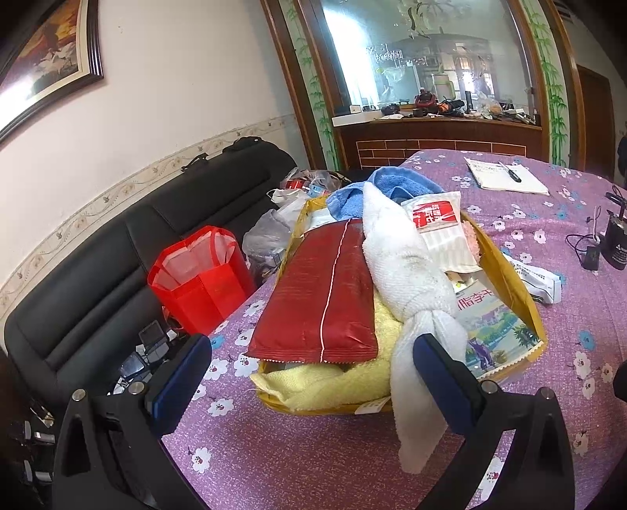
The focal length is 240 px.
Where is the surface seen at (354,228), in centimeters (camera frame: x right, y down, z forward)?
(3.7, -3.2, 21.3)

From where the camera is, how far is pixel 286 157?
1372mm

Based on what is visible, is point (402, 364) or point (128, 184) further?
point (128, 184)

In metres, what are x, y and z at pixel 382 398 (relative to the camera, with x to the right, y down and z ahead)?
(0.036, 0.069, 0.107)

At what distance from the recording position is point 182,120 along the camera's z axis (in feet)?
3.294

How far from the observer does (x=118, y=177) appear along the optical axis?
81.2cm

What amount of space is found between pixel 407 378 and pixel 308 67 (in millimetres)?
1747

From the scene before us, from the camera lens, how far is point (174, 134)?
99.4 centimetres

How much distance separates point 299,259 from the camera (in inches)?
7.97

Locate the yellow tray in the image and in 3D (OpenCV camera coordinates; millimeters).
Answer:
[510, 271], at (153, 5, 140)

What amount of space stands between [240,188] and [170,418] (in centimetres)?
118.9

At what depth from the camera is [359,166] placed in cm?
138.1

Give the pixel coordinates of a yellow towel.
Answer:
(325, 377)

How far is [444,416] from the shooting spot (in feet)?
0.216

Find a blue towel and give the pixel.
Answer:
(384,188)

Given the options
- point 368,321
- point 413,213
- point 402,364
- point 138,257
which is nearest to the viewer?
point 402,364

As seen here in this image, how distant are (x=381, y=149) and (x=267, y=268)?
3.089ft

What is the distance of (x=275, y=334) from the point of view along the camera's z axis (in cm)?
14.6

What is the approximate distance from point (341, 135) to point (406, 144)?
0.423 metres

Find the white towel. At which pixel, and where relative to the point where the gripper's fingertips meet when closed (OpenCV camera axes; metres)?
[408, 275], offset (0.055, -0.028, 0.001)

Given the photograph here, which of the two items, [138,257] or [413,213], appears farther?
[138,257]

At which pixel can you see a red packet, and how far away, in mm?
(325,290), 158 mm
